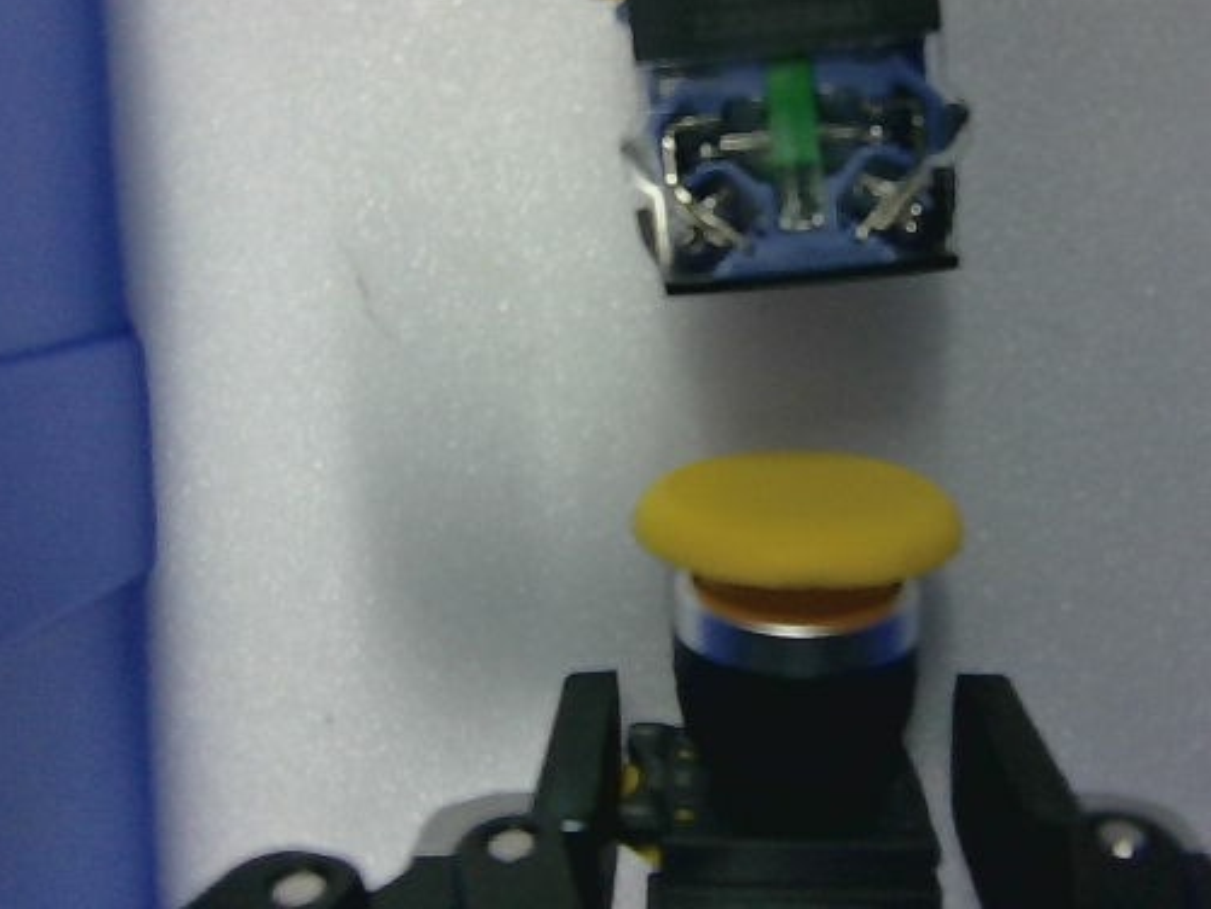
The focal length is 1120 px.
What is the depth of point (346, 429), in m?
0.152
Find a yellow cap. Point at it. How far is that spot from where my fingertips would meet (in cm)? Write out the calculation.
Where the fingertips would meet: at (806, 735), depth: about 16.0 cm
Yellow cap: at (786, 520), depth: about 12.9 cm
Ahead = object depth - fingertip depth = 12.9 - 16.0 = -3.1 cm
Right of the fingertips: about -0.5 cm
Down from the fingertips: about -3.6 cm
Total distance = sqrt(ahead^2 + right^2 + down^2) = sqrt((-3.1)^2 + (-0.5)^2 + (-3.6)^2) = 4.8 cm
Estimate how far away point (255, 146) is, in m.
0.148
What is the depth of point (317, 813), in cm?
15.9
